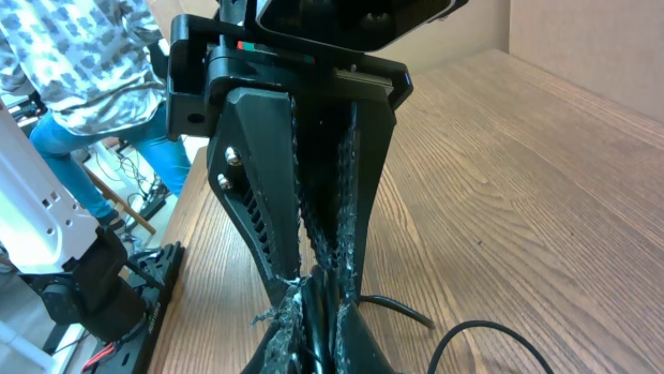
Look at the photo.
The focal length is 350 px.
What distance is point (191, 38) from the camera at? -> Along the camera's viewing axis, point (191, 38) is 11.9 cm out.
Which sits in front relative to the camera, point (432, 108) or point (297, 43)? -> Checking point (432, 108) against point (297, 43), the one with less depth is point (297, 43).
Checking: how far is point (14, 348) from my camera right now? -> The distance between the lens and point (14, 348) is 146.3 cm.
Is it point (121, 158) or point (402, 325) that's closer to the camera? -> Of point (121, 158) and point (402, 325), the camera is closer to point (402, 325).
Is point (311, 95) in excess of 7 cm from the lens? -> Yes
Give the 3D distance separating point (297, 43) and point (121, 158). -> The 3D distance between point (297, 43) and point (121, 158) comes to 306.5 cm.
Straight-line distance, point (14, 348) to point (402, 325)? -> The estimated distance from point (402, 325) to point (14, 348) is 188.0 cm.
